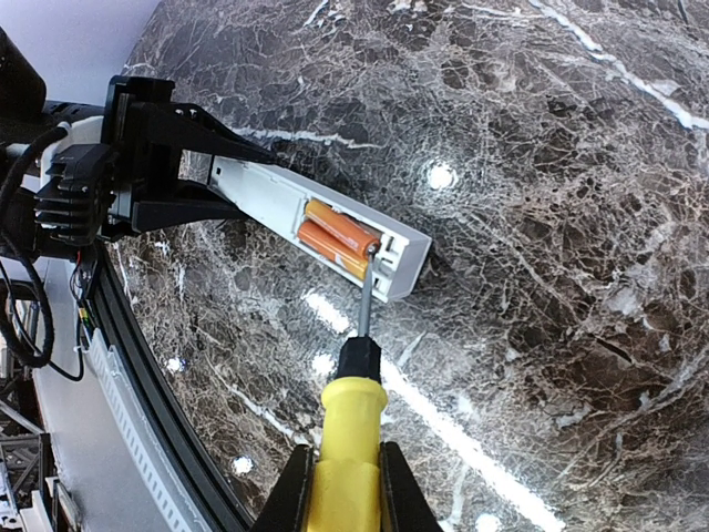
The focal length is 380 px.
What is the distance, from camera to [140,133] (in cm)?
17.9

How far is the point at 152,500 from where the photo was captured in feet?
0.968

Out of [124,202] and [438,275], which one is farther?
[124,202]

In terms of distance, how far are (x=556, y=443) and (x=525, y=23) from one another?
19.5 cm

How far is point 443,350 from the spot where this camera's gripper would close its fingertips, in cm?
8.2

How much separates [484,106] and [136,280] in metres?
0.333

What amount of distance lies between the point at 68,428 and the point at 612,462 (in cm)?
68.7

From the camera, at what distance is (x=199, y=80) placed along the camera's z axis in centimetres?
31.2

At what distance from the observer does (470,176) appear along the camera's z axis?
16.2 cm

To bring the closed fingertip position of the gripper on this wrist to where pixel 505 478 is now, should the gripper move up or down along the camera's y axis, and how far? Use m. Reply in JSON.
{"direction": "down", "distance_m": 0.039}

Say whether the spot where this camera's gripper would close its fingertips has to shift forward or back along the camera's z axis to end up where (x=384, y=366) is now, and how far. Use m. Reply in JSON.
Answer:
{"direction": "forward", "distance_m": 0.083}

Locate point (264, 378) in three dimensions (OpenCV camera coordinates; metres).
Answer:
(-0.049, 0.068, 0.221)

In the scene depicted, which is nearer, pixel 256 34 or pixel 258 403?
pixel 258 403

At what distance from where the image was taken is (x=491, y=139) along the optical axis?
15.7 cm

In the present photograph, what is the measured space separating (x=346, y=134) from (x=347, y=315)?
3.91 inches

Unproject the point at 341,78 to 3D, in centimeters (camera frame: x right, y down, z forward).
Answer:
(-0.1, -11.4, 21.1)

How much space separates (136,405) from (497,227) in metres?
0.345

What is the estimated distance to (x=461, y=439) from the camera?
151 millimetres

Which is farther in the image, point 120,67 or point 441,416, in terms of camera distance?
point 120,67

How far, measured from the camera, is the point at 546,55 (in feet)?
0.467

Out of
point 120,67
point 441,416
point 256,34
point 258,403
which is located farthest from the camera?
point 120,67

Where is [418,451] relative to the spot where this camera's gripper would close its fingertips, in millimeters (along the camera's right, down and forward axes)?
(34, 34, 68)

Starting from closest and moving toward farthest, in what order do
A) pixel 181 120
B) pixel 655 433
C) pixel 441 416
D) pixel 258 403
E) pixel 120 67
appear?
pixel 655 433 < pixel 441 416 < pixel 181 120 < pixel 258 403 < pixel 120 67

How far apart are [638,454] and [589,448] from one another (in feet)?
0.072

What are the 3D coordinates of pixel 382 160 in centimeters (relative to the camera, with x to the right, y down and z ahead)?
(2.0, -5.5, 18.9)

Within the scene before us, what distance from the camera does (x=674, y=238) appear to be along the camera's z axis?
109mm

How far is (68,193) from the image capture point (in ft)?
0.381
